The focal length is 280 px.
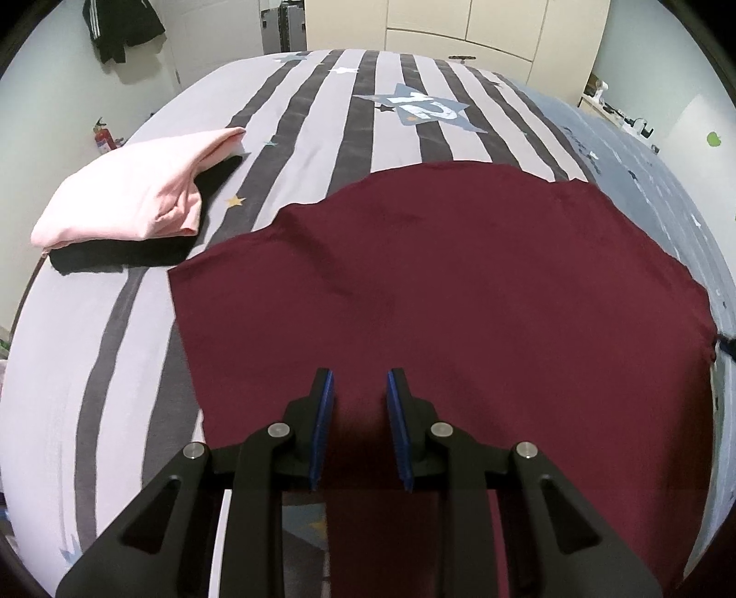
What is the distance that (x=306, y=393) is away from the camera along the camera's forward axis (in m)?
0.169

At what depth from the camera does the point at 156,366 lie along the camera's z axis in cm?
17.9

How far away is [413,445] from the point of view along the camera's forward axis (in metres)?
0.076

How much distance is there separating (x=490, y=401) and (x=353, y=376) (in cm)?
9.4

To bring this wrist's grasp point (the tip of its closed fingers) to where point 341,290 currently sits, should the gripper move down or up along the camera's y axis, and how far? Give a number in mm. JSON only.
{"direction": "up", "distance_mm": 41}

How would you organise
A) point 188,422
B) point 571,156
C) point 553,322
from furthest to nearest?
point 571,156 > point 553,322 > point 188,422

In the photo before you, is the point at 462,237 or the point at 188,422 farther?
the point at 462,237

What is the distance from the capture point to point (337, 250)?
226mm

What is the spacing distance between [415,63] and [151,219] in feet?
2.459

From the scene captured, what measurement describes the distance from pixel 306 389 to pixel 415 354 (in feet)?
0.247

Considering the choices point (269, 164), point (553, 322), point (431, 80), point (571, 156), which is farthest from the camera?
point (431, 80)

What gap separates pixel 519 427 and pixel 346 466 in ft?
0.385

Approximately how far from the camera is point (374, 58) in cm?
56.1

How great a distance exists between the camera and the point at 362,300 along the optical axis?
0.675 feet

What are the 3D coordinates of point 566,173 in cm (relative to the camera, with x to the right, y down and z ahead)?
(32.9, -20.4, 33.4)

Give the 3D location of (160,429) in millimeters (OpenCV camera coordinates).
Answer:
(-152, 98, 156)

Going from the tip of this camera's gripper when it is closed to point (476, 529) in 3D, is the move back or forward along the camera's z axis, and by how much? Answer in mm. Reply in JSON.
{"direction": "back", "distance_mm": 88}

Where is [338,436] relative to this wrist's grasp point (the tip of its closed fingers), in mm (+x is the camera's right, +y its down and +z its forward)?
(-14, 48, 25)

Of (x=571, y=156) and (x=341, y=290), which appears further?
(x=571, y=156)

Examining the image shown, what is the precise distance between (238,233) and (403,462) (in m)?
0.239

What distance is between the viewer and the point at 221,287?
0.203 m

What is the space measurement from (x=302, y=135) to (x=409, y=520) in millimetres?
422

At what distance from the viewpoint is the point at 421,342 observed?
0.622 feet

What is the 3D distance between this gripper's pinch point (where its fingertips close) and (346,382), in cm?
4.7

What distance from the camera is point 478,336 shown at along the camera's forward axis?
0.192 metres

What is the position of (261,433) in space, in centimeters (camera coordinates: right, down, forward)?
(-3.1, 4.1, 7.6)

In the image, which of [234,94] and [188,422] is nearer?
[188,422]
